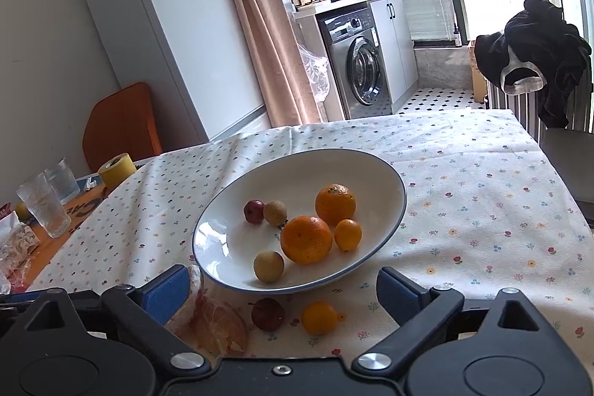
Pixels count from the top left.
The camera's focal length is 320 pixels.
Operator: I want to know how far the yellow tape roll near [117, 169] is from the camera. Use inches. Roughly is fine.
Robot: 24 inches
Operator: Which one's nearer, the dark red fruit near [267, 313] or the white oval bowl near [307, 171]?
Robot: the dark red fruit
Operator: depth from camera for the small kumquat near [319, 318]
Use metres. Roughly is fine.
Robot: 0.22 metres
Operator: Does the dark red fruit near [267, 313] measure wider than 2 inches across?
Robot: nope
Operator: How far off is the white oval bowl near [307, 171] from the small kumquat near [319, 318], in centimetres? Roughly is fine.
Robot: 20 centimetres
